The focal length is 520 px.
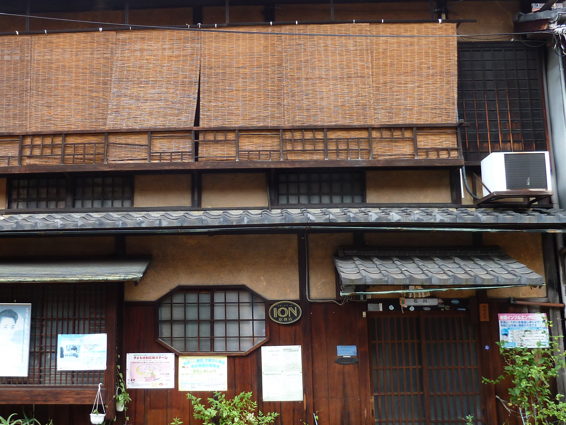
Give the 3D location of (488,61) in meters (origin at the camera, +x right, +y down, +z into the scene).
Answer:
(3.97, -2.92, 10.69)

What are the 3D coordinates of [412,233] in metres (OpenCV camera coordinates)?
(2.36, 0.40, 9.83)

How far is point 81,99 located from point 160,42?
1865 mm

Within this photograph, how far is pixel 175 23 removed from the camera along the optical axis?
34.4 feet

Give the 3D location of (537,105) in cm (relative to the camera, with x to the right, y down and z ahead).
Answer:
(485, -203, 1057)

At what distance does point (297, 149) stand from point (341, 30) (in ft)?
8.06

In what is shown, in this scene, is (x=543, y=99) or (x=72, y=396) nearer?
(x=72, y=396)

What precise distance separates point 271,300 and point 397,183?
3.26 m

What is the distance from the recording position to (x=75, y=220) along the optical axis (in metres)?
8.62

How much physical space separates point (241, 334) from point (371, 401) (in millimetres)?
2553

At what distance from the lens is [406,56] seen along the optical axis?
10.1 metres

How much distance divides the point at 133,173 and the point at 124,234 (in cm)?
130

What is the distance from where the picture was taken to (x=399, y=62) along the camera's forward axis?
10.1m

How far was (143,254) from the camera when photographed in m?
9.46

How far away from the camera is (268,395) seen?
907cm

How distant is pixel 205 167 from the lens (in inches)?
371

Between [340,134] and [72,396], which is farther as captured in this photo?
[340,134]

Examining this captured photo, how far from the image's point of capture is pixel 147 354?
9.15 meters

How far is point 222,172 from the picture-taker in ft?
32.5

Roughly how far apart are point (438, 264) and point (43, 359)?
23.0 feet
